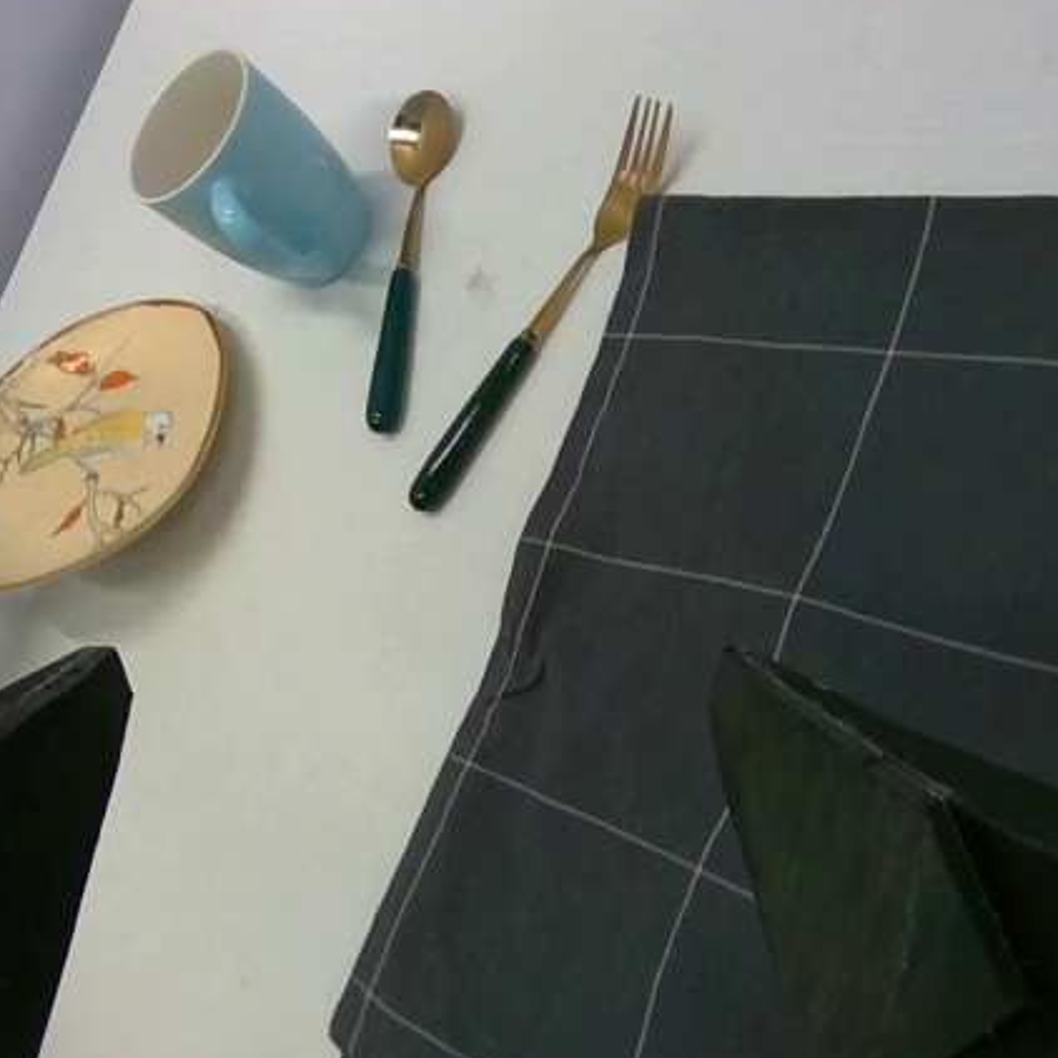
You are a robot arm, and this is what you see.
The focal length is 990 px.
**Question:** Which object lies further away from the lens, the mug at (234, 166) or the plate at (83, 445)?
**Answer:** The plate.

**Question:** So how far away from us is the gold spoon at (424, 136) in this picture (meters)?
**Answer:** Approximately 0.482 m.

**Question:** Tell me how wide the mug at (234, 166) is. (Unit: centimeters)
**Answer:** Approximately 7.4 cm.

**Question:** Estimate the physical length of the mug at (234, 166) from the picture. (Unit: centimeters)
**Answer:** Approximately 12.0 cm.

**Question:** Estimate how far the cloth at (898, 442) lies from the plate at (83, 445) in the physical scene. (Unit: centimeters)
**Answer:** Approximately 42.4 cm.

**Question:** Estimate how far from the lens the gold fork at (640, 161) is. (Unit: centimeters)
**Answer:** Approximately 40.8 cm.

